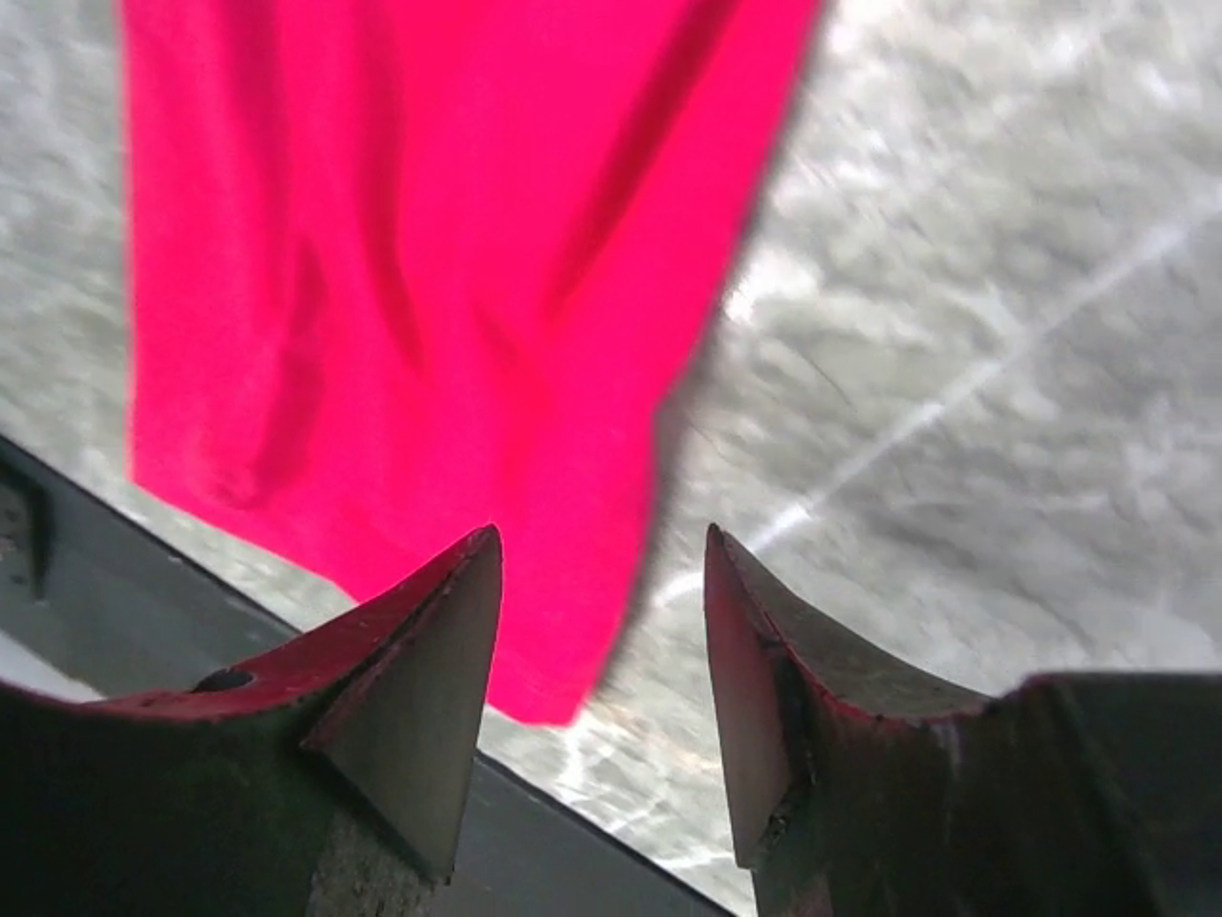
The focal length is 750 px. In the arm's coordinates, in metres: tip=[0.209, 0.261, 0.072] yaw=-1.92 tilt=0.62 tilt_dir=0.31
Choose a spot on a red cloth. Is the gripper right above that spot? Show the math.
Red cloth: at (434, 230)
Spot straight below the gripper: (698, 445)
Error right in the image ≈ -0.071 m
Error up in the image ≈ 0.054 m
Image right, in the arm's axes = (cos(yaw), sin(yaw)) = (cos(-1.92), sin(-1.92)) = (-0.342, -0.940)
Image up, in the arm's axes = (-sin(yaw), cos(yaw)) = (0.940, -0.342)
Move = error right × image right + error up × image up = -0.071 × (-0.342, -0.940) + 0.054 × (0.940, -0.342) = (0.075, 0.048) m
Target = tip + move = (0.209, 0.261) + (0.075, 0.048) = (0.284, 0.309) m
Length of the move = √(0.075² + 0.048²) = 0.089 m
Lined up (within 0.02 m)? 0.089 ≥ 0.02, so no
